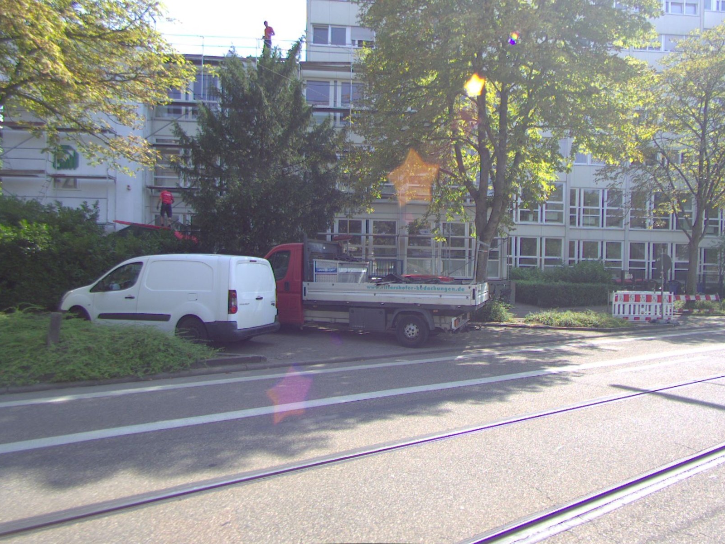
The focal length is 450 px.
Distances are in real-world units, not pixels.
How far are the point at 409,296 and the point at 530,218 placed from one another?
2475cm

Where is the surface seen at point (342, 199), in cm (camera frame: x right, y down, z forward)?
(-72, -249, 1606)

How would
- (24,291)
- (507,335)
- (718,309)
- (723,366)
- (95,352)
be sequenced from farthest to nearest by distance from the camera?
(718,309), (24,291), (507,335), (723,366), (95,352)

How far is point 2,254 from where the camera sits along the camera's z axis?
460 inches

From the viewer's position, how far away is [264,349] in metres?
8.36

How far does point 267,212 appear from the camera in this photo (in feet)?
44.5

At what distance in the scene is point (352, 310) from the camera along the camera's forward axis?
32.4 feet

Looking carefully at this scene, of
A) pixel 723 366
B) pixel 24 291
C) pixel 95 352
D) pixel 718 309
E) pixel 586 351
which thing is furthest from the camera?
pixel 718 309

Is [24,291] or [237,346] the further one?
[24,291]

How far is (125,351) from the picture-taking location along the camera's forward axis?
6669 mm

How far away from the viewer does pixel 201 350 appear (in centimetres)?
723

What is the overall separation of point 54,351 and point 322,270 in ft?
17.3

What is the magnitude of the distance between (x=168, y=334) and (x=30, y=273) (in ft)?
23.5

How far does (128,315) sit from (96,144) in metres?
3.44

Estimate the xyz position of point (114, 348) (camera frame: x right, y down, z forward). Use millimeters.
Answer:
(-3698, 1097, 6721)

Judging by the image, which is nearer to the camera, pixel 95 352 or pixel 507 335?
pixel 95 352

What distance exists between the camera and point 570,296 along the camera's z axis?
23.0 m

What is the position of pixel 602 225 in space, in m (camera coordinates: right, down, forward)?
(18.00, -3.29, 33.07)

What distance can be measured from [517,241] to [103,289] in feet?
90.0

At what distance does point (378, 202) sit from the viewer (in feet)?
76.4

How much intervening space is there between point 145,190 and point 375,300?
1747cm

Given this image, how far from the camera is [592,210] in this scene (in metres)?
33.9

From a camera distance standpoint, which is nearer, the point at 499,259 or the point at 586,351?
the point at 586,351
